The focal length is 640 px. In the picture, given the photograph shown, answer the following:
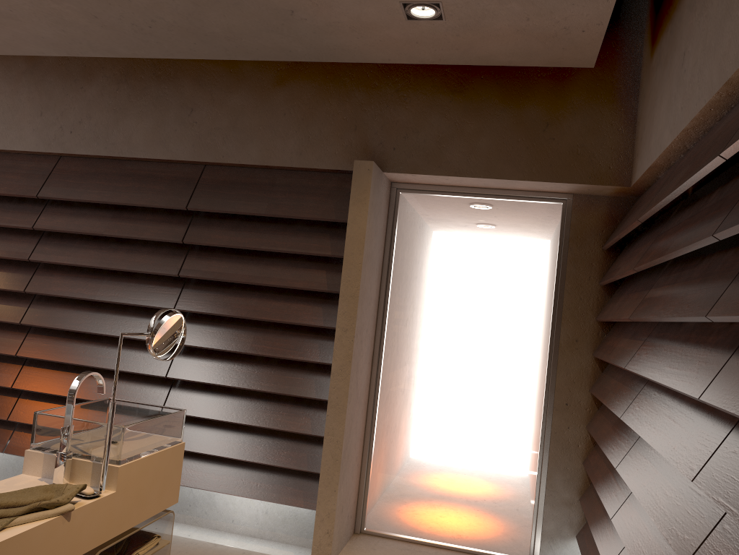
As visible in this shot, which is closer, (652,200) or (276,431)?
(652,200)

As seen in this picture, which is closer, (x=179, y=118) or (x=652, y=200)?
(x=652, y=200)

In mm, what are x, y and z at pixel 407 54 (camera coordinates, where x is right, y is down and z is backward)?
(183, -1073, -3084)

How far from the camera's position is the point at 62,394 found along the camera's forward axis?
3.69 metres

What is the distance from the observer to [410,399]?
361 cm

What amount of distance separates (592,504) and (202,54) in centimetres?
301

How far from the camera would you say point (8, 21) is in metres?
3.20

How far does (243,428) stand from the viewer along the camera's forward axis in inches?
139

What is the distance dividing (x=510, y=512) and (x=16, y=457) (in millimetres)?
2973

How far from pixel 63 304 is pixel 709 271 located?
11.3 feet

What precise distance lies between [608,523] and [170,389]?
7.75ft

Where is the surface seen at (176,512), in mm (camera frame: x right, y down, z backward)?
(-1109, 1346, -3677)

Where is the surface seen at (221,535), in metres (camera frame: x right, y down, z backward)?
(-0.82, 1.43, -3.55)

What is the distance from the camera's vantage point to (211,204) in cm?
358

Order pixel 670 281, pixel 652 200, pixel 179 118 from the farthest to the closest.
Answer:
pixel 179 118, pixel 652 200, pixel 670 281

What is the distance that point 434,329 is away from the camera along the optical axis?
3.61m

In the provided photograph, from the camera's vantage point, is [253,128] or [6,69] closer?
[253,128]

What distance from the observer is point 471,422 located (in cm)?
353

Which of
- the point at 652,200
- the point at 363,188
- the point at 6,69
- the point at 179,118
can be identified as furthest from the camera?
the point at 6,69

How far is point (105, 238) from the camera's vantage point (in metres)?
3.80

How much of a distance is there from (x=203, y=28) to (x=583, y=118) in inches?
75.5

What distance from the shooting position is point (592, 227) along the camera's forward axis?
344 centimetres

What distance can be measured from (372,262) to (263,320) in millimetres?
671
